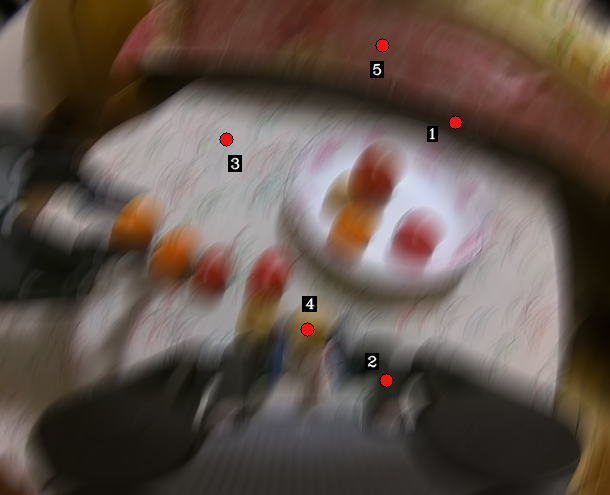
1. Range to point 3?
30.3 cm
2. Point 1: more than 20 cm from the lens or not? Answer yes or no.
Yes
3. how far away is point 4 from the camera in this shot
13.3 cm
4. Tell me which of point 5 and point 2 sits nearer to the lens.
Point 2
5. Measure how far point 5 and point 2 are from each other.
34.2 cm
